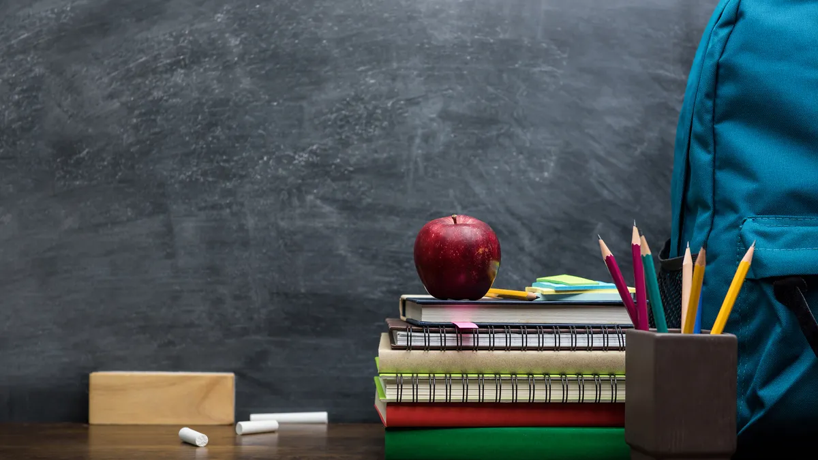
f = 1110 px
Query: How wide does the hand have to open to take the wooden pencil cup at x=680, y=394?
Result: 7.8 cm
Query: Next: overall length of the red book at x=497, y=414.
Result: 20.4 cm
Query: Check the length of the wooden block eraser at x=160, y=398.
Result: 14.8 cm
Query: How much does the green book at x=506, y=443 measure along its longest side?
Result: 20.3 cm
Query: how big is the spiral notebook at x=500, y=388 lengthwise
Result: 20.5 cm
